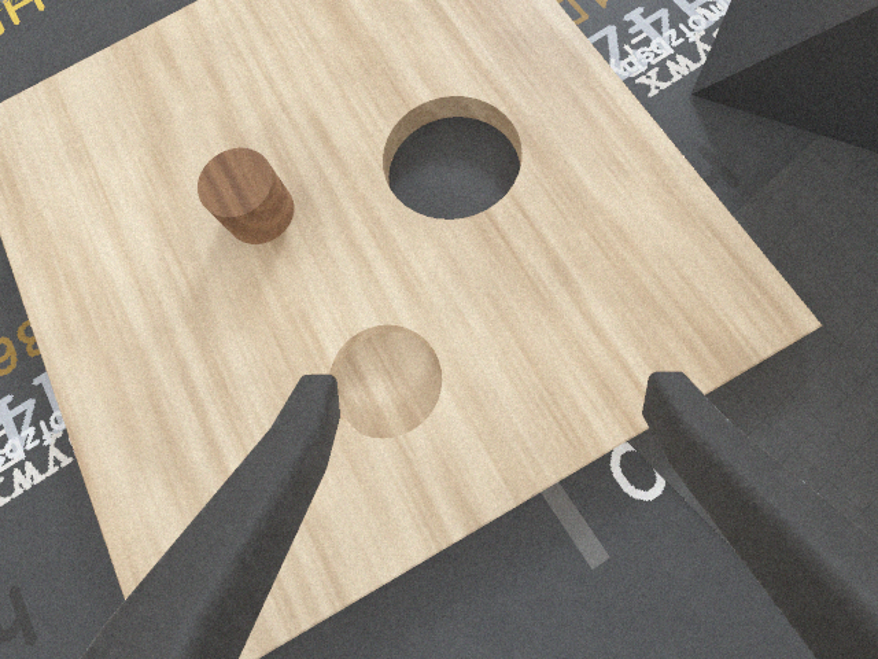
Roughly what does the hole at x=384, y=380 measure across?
3.1 cm.
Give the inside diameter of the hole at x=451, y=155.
4.2 cm.
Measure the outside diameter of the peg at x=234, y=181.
2.1 cm.
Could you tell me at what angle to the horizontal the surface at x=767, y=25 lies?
57°.
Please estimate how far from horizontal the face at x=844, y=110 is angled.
90°.
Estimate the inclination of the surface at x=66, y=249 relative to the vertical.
90°.
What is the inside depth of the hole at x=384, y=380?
0.8 cm.
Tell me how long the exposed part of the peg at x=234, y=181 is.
1.8 cm.
